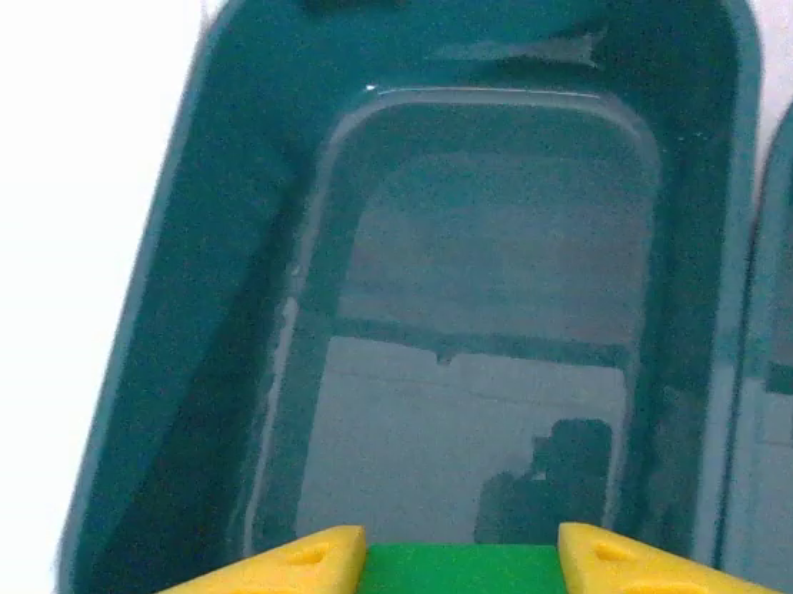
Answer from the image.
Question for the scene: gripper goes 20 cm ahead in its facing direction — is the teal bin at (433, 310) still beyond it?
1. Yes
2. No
2. No

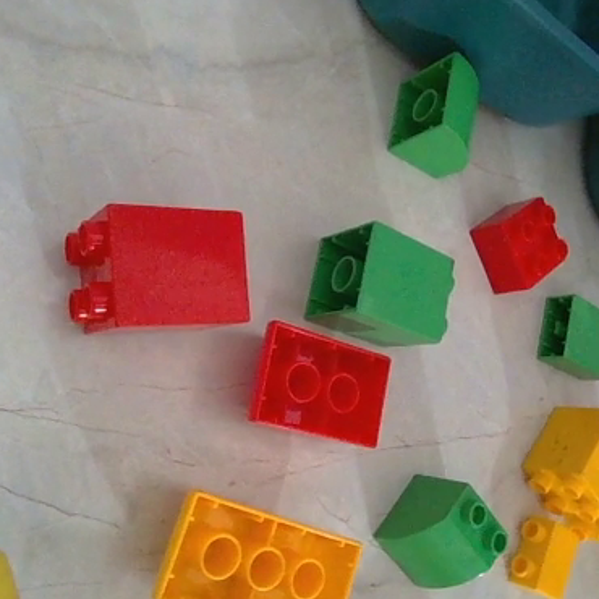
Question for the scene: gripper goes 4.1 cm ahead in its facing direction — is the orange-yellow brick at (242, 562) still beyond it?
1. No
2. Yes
2. Yes

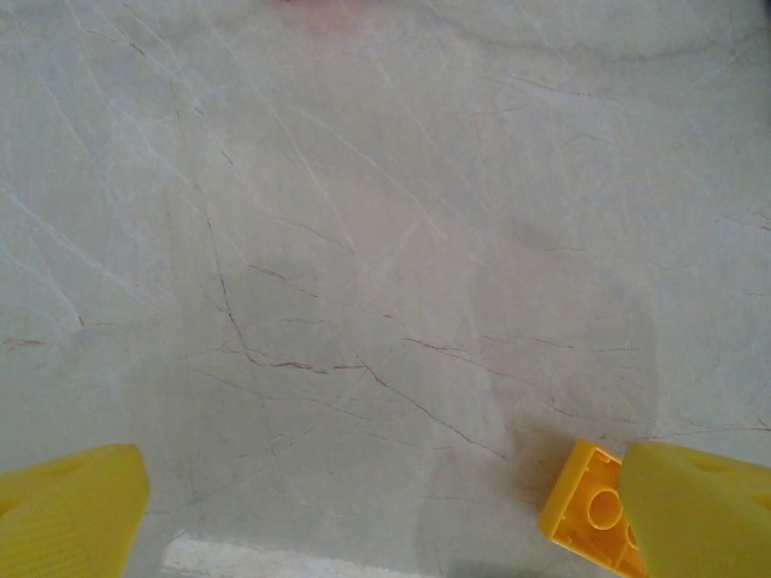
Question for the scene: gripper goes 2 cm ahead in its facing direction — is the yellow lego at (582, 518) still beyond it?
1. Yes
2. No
1. Yes

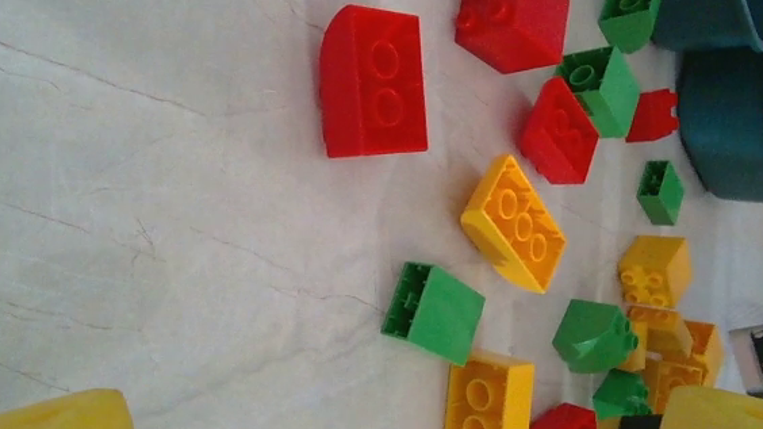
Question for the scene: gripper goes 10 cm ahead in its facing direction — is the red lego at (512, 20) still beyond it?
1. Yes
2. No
1. Yes

